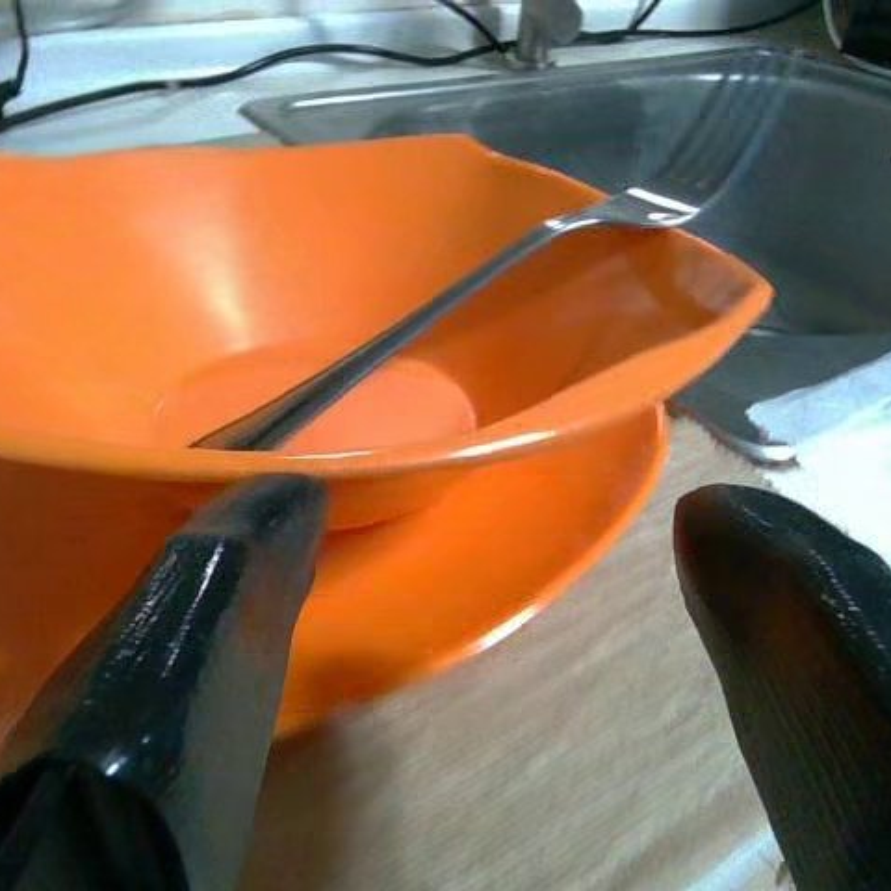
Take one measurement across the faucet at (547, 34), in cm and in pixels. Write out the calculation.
Actual size ≈ 4.8 cm
Edges: (516, 34), (576, 34)
Size in pixels = 576 - 516 = 60 px
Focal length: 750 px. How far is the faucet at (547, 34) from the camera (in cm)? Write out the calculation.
Distance from the camera = focal length × actual size / size in pixels = 750 × 4.8 / 60 = 60.0 cm
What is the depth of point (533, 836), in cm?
13.4
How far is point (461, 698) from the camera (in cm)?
15.3
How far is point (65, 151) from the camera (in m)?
0.427
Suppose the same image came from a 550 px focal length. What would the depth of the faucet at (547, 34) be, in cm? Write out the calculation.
Distance from the camera = focal length × actual size / size in pixels = 550 × 4.8 / 60 = 44.0 cm
